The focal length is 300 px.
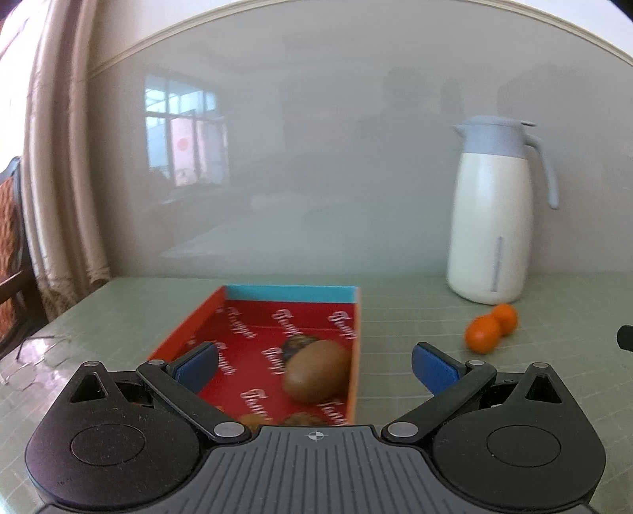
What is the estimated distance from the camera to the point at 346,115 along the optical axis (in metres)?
0.44

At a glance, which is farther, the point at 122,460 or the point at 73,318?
the point at 73,318

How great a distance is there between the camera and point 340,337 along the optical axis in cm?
34.2

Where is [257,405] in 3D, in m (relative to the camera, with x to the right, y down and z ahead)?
(-0.053, 0.119, 0.245)

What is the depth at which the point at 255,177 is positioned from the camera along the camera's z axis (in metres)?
0.51

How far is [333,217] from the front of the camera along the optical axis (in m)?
0.51

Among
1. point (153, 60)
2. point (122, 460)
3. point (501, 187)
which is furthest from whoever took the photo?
point (153, 60)

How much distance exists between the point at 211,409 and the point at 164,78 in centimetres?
65.6

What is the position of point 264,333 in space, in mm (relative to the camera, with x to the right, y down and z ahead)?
(-64, 74, 357)

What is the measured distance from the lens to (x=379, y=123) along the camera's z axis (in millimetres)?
438

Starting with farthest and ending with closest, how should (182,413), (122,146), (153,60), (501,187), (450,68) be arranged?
(122,146) → (153,60) → (450,68) → (501,187) → (182,413)

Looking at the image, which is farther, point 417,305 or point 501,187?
point 417,305

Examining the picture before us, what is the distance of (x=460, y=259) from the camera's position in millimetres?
394

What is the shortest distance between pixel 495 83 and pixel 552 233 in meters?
0.30

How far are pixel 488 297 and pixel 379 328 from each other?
6.75 inches

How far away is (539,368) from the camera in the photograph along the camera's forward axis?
0.264ft

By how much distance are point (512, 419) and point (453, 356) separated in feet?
0.86

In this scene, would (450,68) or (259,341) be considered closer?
(259,341)

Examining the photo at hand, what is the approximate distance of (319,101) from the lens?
441 mm

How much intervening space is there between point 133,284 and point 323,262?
0.39m

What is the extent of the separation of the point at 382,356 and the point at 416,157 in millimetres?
330

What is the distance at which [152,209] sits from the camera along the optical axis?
562mm

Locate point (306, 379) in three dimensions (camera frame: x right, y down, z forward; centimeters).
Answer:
(-0.8, 8.7, 23.2)
